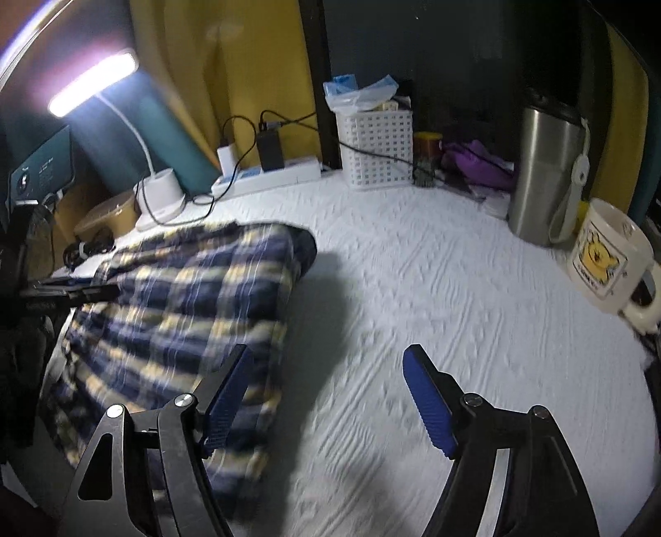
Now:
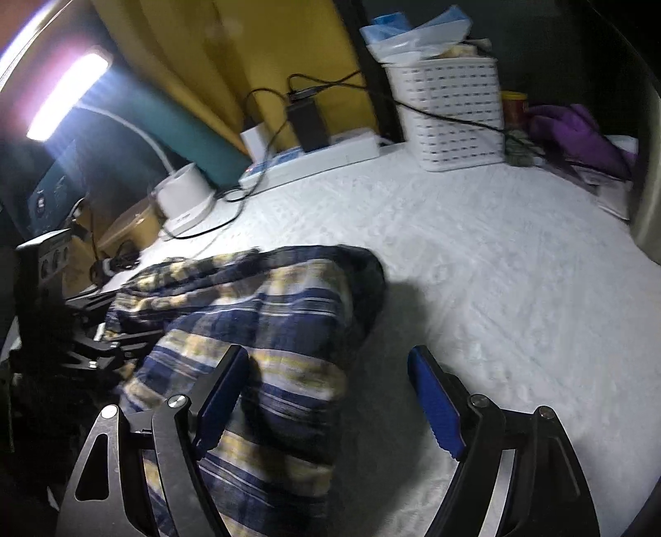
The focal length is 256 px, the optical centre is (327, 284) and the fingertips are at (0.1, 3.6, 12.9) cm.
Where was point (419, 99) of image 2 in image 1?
[353, 139]
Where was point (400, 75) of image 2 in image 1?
[342, 122]
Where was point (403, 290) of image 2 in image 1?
[328, 256]
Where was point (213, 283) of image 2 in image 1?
[197, 240]
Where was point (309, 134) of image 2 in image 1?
[269, 157]
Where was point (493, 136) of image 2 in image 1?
[404, 167]
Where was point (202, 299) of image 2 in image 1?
[183, 252]
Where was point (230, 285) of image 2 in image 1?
[212, 240]
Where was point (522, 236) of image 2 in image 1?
[413, 228]
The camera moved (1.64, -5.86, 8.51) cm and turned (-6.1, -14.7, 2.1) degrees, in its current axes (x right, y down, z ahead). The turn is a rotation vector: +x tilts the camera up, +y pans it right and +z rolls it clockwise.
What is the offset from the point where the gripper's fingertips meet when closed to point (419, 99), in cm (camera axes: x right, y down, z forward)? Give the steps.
Match in image 1: (353, 139)
Lens distortion: too large to triangulate
Estimated depth ≈ 16.9 cm
Right of the camera ≈ 8.1 cm
Down from the camera ≈ -16.1 cm
From the fingertips = (right, down, depth) − fingertips = (8.1, -16.1, 16.9) − (0.1, 3.6, 12.9) = (8.0, -19.7, 4.0) cm
If I closed now, would that point be between the fingertips? no
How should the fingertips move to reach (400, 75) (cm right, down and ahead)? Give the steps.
Match in image 1: (342, 122)
Lens distortion: too large to triangulate
Estimated depth ≈ 16.8 cm
Right of the camera ≈ 6.7 cm
Down from the camera ≈ -19.0 cm
From the fingertips = (right, down, depth) − fingertips = (6.7, -19.0, 16.8) − (0.1, 3.6, 12.9) = (6.6, -22.6, 3.9) cm
If I closed now, would that point be between the fingertips? no
